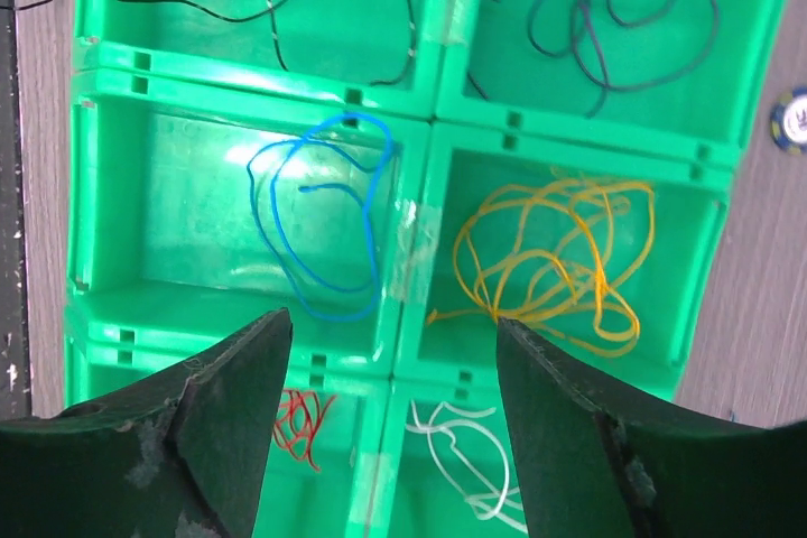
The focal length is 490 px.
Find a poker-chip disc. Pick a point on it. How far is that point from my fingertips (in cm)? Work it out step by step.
Where the fingertips would meet: at (390, 325), depth ~ 14.9 cm
Poker-chip disc: at (805, 109), depth ~ 29.3 cm
Ahead = object depth - fingertip depth = 29.3 - 14.9 = 14.4 cm
Right of the fingertips ~ 25.1 cm
Down from the fingertips ~ -11.6 cm
Total distance = sqrt(ahead**2 + right**2 + down**2) = sqrt(14.4**2 + 25.1**2 + (-11.6)**2) = 31.2 cm
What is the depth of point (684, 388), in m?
0.330
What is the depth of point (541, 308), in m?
0.300
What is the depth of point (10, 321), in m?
0.297
